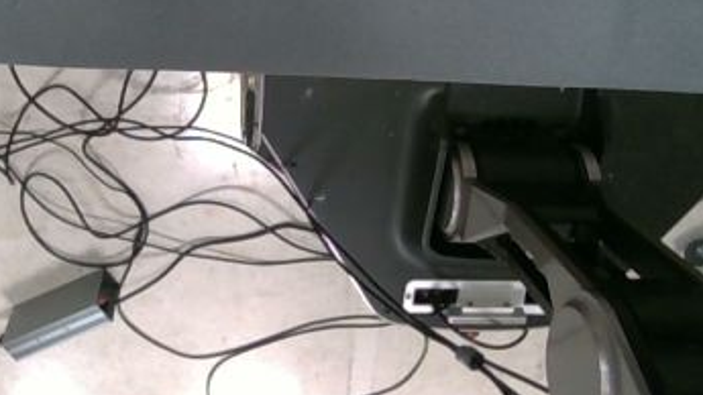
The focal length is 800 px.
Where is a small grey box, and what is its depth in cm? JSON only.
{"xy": [74, 306], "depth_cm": 139.2}
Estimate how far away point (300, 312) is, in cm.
152.7
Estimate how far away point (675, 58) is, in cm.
25.7
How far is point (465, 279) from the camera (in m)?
1.038
